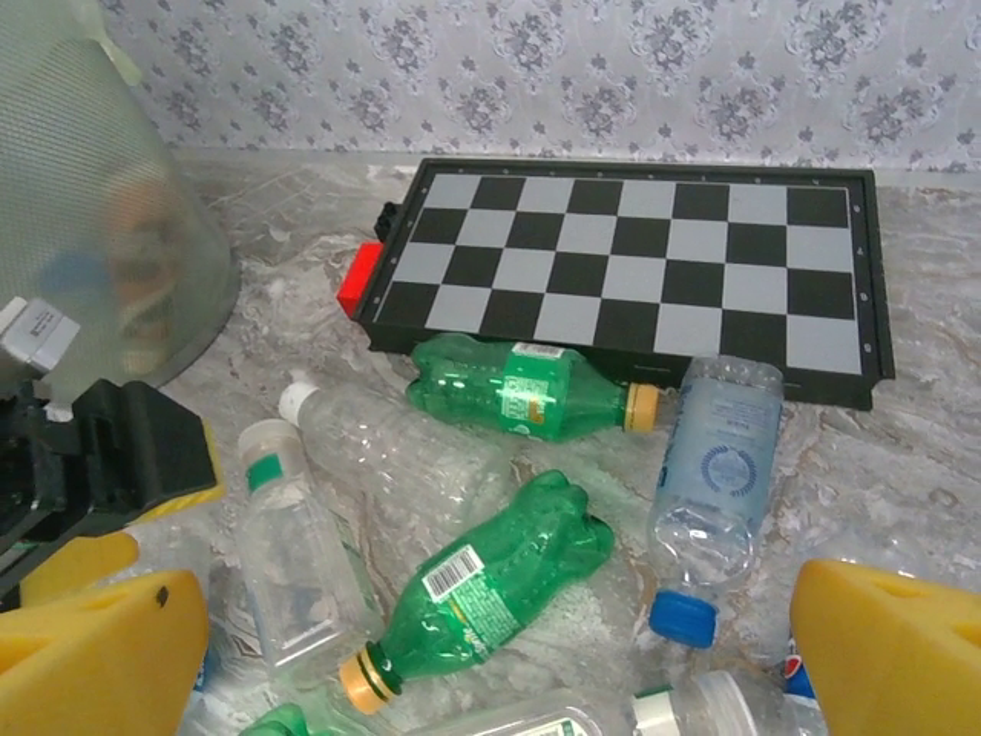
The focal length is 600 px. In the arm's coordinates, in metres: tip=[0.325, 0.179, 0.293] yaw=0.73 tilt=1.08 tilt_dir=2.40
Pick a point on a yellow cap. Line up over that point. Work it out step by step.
Yellow cap: pixel (364, 683)
Spot straight below the gripper: (588, 725)
Error right in the picture ≈ -0.112 m
Error up in the picture ≈ 0.023 m
Picture right, in the arm's axes = (cos(yaw), sin(yaw)) = (cos(0.73), sin(0.73)) = (0.745, 0.667)
Picture up, in the arm's axes = (-sin(yaw), cos(yaw)) = (-0.667, 0.745)
Move = error right × picture right + error up × picture up = -0.112 × (0.745, 0.667) + 0.023 × (-0.667, 0.745) = (-0.099, -0.058) m
New position = tip + move = (0.325, 0.179) + (-0.099, -0.058) = (0.226, 0.121) m
Length of the move = √((-0.099)² + (-0.058)²) = 0.115 m
Lined up to begin with (within 0.02 m)? 0.115 ≥ 0.02, so no
